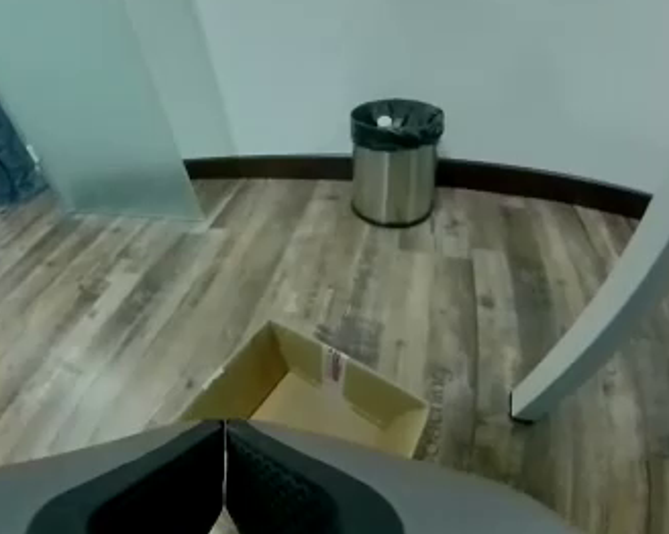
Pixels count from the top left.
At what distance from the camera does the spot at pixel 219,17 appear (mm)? About 758 millimeters.
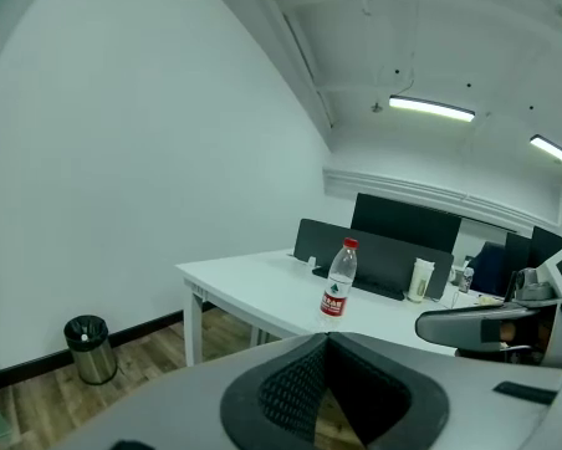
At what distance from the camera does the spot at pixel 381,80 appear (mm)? About 2207 millimeters.
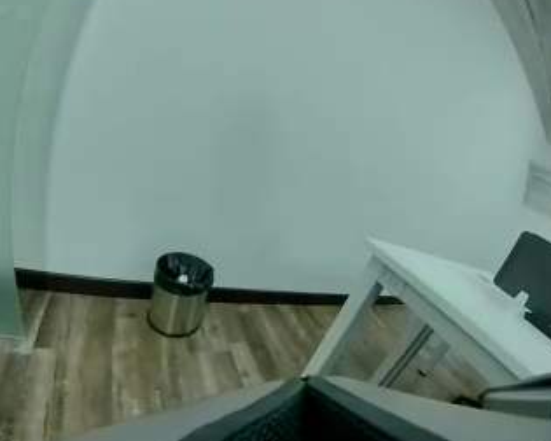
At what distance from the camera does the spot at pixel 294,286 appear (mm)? About 1569 millimeters.
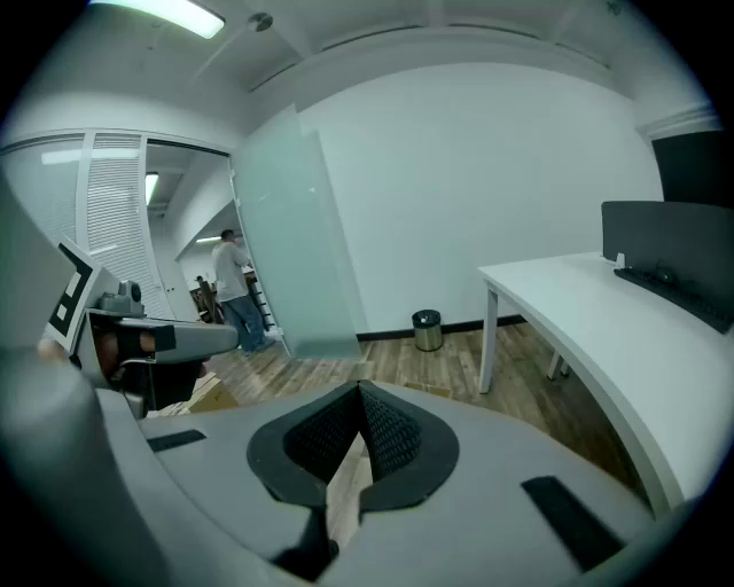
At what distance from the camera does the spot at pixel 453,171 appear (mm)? About 1104 millimeters.
